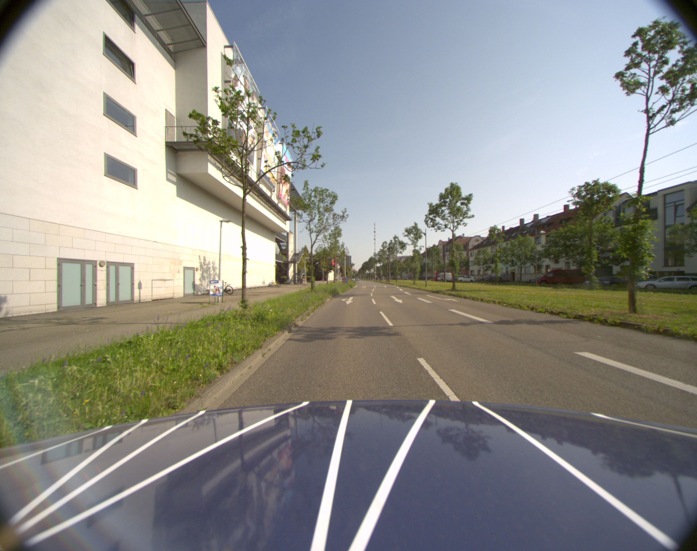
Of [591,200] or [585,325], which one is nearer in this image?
[585,325]

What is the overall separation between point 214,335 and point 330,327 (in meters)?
3.40

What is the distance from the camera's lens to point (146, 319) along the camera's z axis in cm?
903

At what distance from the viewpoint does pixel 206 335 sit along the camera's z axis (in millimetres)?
6182

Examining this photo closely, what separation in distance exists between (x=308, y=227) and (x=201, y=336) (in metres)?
14.9

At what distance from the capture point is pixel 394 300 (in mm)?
16394

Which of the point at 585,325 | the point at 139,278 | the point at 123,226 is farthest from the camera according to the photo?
the point at 139,278

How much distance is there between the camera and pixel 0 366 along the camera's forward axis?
14.5 ft

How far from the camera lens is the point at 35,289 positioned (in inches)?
363

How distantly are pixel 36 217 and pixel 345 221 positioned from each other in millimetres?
15549

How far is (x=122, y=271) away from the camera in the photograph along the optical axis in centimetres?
1277

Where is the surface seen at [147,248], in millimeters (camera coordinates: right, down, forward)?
(-11808, -1752, 14258)

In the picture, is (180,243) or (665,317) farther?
(180,243)

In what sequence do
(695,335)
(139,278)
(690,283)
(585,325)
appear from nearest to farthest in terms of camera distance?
(695,335) → (585,325) → (139,278) → (690,283)

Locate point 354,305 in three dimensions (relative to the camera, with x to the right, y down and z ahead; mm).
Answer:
(254, 1571, 14245)

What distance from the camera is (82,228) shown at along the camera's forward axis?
10.8m

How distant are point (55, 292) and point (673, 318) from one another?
72.8 feet

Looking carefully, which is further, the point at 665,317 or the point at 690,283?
the point at 690,283

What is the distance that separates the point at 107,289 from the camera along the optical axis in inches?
469

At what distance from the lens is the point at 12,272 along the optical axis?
860 centimetres

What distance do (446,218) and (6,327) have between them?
73.6 ft

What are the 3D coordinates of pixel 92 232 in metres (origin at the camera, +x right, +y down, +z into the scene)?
(-11.81, -2.09, 11.24)

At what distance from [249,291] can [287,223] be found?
1527cm
